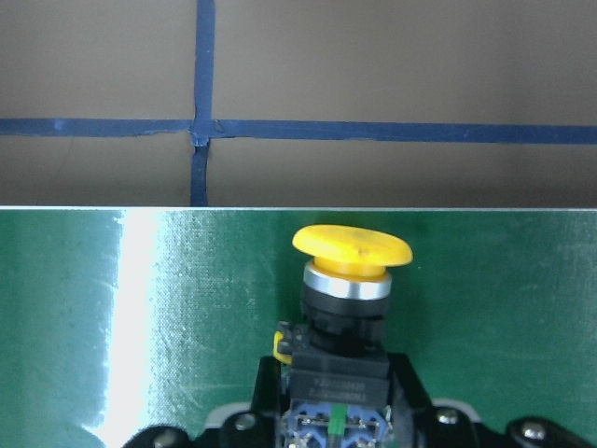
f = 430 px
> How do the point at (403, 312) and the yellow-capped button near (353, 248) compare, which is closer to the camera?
yellow-capped button near (353, 248)
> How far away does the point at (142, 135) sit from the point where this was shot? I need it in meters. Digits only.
0.238
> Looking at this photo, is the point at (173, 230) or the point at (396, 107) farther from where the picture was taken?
point at (396, 107)
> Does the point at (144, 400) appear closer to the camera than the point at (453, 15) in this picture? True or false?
True
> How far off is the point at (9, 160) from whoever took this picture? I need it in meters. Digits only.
0.239
